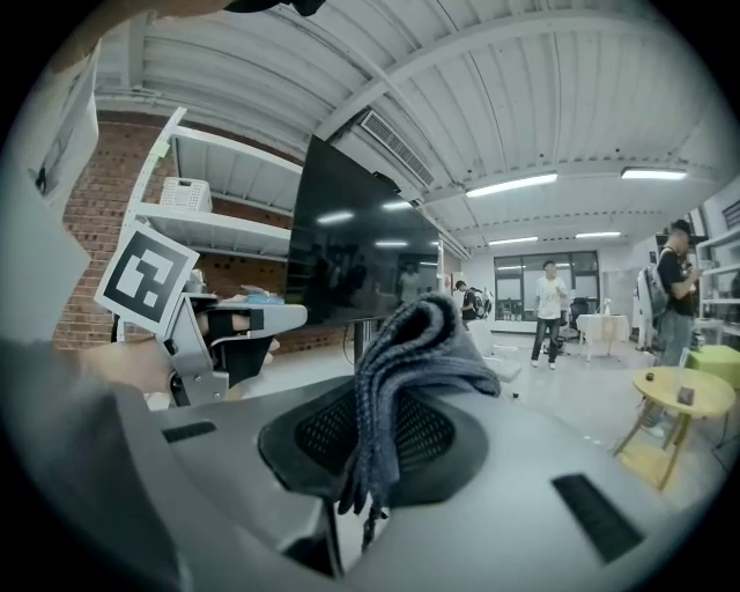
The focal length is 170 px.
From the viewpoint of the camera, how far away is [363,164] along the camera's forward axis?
5.469ft

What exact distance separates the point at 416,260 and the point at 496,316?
4.809m

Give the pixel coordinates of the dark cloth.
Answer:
(405, 337)

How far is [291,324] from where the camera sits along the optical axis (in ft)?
0.504

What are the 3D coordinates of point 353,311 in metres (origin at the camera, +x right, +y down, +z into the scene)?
(-0.085, 0.083, 0.703)

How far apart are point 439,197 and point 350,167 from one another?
2.338m

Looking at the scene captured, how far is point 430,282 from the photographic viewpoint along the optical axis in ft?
4.273

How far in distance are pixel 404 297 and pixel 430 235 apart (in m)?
0.582

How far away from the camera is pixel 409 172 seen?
1855mm

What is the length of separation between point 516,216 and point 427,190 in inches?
85.12

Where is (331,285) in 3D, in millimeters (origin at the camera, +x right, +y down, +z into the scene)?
(-154, -22, 613)

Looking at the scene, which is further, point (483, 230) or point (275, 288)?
point (483, 230)

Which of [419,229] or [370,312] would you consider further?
[419,229]

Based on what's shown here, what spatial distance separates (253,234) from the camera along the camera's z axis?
28.48 inches

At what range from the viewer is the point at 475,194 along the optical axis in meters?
1.897

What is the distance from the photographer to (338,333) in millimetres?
1875

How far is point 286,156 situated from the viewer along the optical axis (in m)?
1.396

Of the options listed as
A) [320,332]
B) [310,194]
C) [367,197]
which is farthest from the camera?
[320,332]
